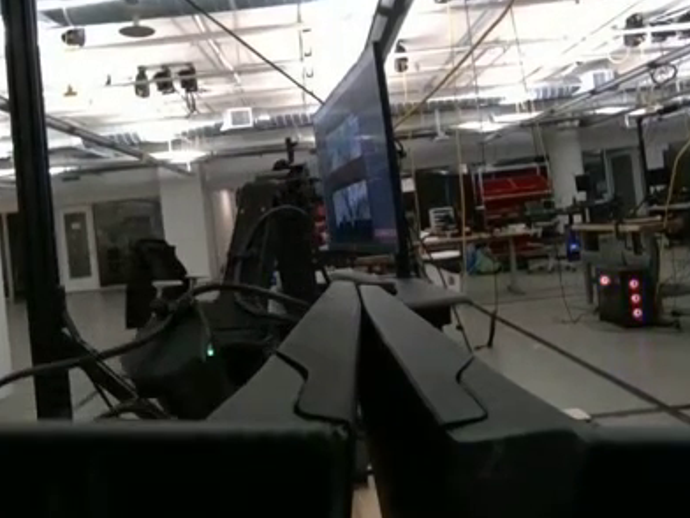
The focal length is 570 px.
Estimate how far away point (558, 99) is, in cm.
533.1
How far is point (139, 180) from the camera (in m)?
5.195
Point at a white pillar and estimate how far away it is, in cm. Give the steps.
Location: (560, 138)
Edge pixels: (559, 129), (572, 202)
Size in the image = sqrt((572 - 559)**2 + (202 - 129)**2) = 74 px
Real size ~ 70.9 cm
Depth = focal length * real size / size in the image = 570 * 70.9 / 74 = 546.1 cm
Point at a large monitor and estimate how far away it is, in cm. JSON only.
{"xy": [358, 154], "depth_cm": 133.1}
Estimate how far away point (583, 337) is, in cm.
429.9
